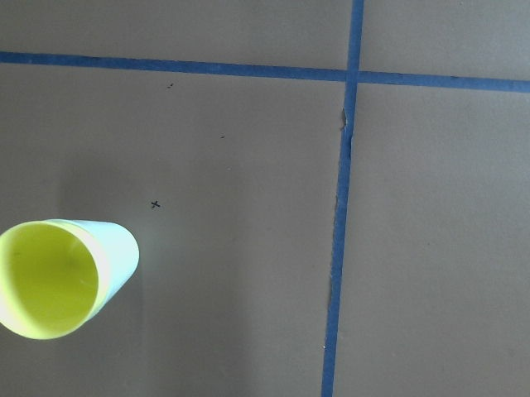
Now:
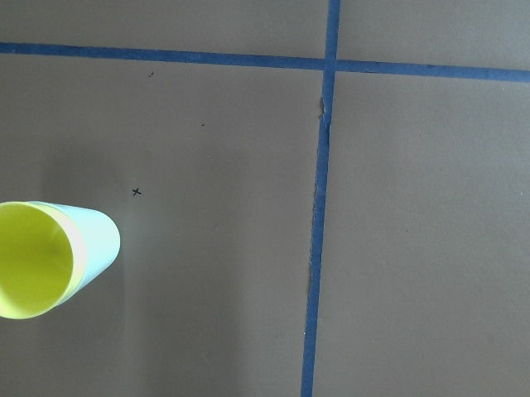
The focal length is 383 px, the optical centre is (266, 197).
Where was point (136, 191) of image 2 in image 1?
[154, 204]
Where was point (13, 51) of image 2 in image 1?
[30, 61]
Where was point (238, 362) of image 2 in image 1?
[258, 375]
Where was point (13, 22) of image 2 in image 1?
[30, 32]
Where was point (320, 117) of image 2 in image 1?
[342, 129]
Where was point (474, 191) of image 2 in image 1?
[497, 205]
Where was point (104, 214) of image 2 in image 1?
[123, 227]
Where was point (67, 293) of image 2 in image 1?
[94, 310]
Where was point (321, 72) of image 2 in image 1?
[343, 83]
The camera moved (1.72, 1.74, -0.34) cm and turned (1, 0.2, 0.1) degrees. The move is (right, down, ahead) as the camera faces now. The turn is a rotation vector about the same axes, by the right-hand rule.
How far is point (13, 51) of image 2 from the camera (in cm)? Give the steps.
Same point in image 1: (30, 61)
Lens distortion: small
With the camera's turn undone = (30, 61) rotated by (-1, -0.2, -0.1) degrees = (29, 69)
Disparity in y = 69 - 51 = 18 px
Pixels from centre = 69 - 197 = -128 px
Depth = (focal length * move down - pixels from centre * move ahead) / disparity = (383 * 1.74 - (-128) * (-0.34)) / 18 = (666.42 - 43.52) / 18 = 622.9 / 18 = 34.6 cm
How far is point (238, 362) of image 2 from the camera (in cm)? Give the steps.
Same point in image 1: (258, 375)
Lens distortion: small
With the camera's turn undone = (258, 375) rotated by (-1, -0.2, -0.1) degrees = (257, 383)
Disparity in y = 383 - 362 = 21 px
Pixels from centre = 383 - 197 = 186 px
Depth = (focal length * move down - pixels from centre * move ahead) / disparity = (383 * 1.74 - 186 * (-0.34)) / 21 = (666.42 - (-63.24)) / 21 = 729.66 / 21 = 34.7 cm
